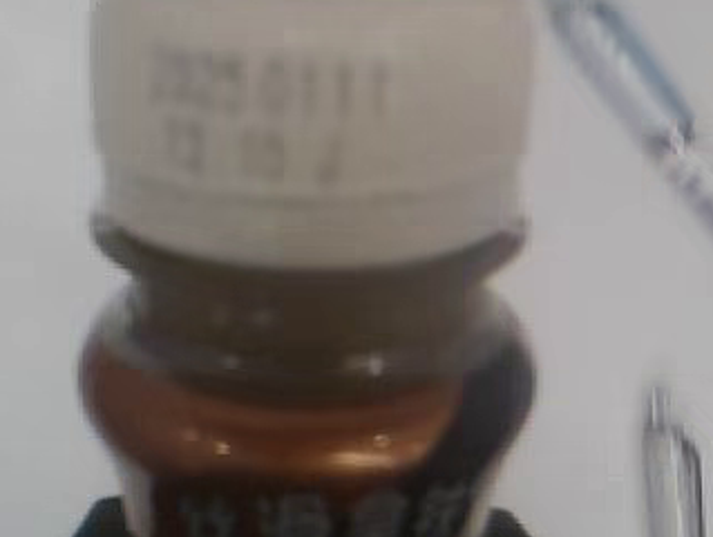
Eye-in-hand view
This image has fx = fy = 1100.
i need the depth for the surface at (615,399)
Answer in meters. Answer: 0.330 meters
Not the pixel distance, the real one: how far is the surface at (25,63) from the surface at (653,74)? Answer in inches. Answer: 7.0 inches
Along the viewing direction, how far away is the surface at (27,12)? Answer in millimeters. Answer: 302 millimeters
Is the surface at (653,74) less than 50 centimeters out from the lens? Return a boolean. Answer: True
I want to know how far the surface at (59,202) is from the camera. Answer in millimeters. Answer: 306 millimeters
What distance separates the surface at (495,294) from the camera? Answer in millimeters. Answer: 324 millimeters
